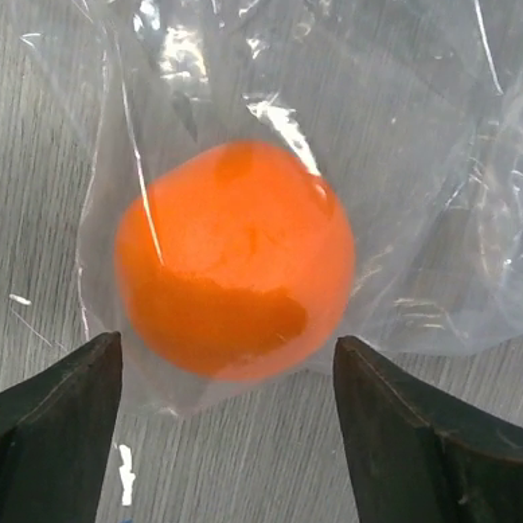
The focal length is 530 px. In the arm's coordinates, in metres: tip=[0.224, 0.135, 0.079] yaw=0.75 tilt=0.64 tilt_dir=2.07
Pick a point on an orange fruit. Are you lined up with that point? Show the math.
Orange fruit: at (235, 248)
Going straight down, the gripper lands at: (225, 344)
Offset right in the image ≈ 0.003 m
Offset up in the image ≈ 0.028 m
Image right, in the arm's axes = (cos(yaw), sin(yaw)) = (cos(0.75), sin(0.75)) = (0.732, 0.682)
Image up, in the arm's axes = (-sin(yaw), cos(yaw)) = (-0.682, 0.732)
Move = offset right × image right + offset up × image up = 0.003 × (0.732, 0.682) + 0.028 × (-0.682, 0.732) = (-0.017, 0.023) m
New position = tip + move = (0.224, 0.135) + (-0.017, 0.023) = (0.207, 0.158) m
Distance to move = √((-0.017)² + 0.023²) = 0.029 m
Lined up (within 0.02 m)? 0.029 ≥ 0.02, so no
